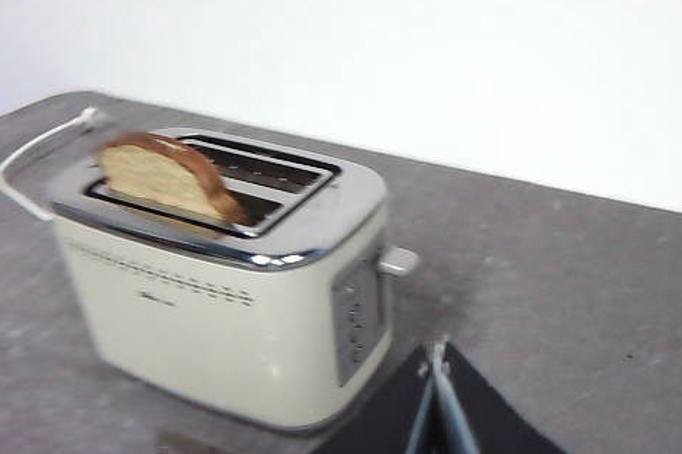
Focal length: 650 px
Operator: Measured only along the gripper's pointing direction, how far away from the fingertips is the toaster in millimetres?
Robot: 290 millimetres
Operator: How much do the fingers need to go left or right to get in line with the bread in millimetres?
Robot: Left 200 millimetres
Operator: What distance lies between the grey lever button and the tips of the gripper in millimetres?
Robot: 373 millimetres
Operator: How much more forward travel do the fingers need to be level with the bread in millimetres?
Robot: 340 millimetres
Operator: Side offset from my fingertips to the toaster in millimetres?
Robot: Left 121 millimetres
